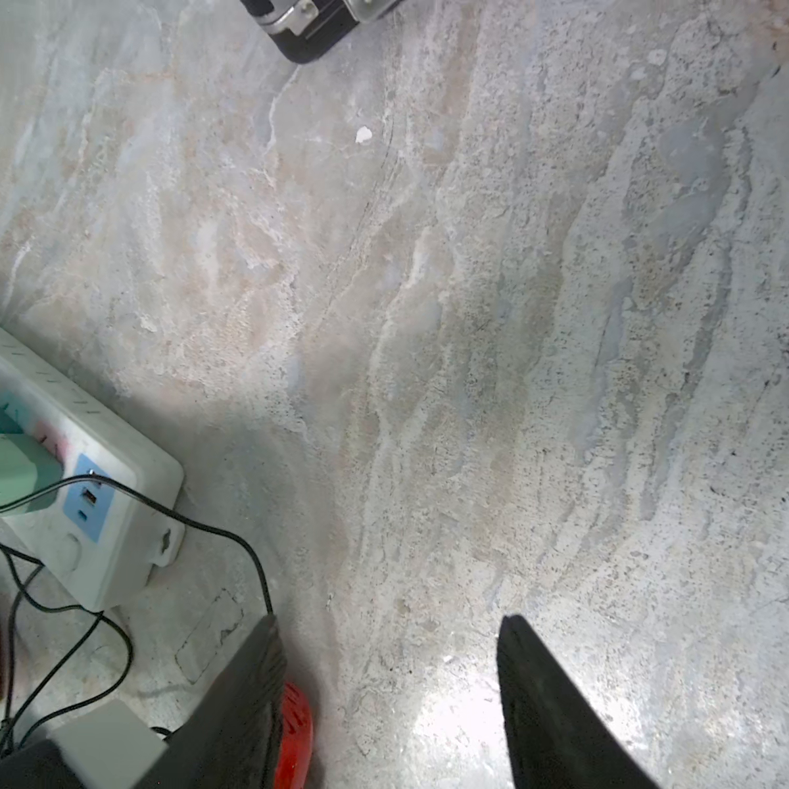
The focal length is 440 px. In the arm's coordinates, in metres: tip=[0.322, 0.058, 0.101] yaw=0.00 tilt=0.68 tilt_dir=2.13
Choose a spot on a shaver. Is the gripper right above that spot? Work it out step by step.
Shaver: pixel (296, 731)
Where the gripper would land: (478, 545)
Gap right in the picture ≈ -0.078 m
Gap up in the picture ≈ -0.078 m
Picture right, in the arm's axes = (cos(yaw), sin(yaw)) = (cos(0.00), sin(0.00)) = (1.000, 0.000)
Picture up, in the arm's axes = (-sin(yaw), cos(yaw)) = (0.000, 1.000)
Move = gap right × picture right + gap up × picture up = -0.078 × (1.000, 0.000) + (-0.078) × (0.000, 1.000) = (-0.078, -0.078) m
Goal = tip + move = (0.322, 0.058) + (-0.078, -0.078) = (0.244, -0.020) m
Length of the move = √((-0.078)² + (-0.078)²) = 0.110 m
Lined up (within 0.02 m)? 0.110 ≥ 0.02, so no
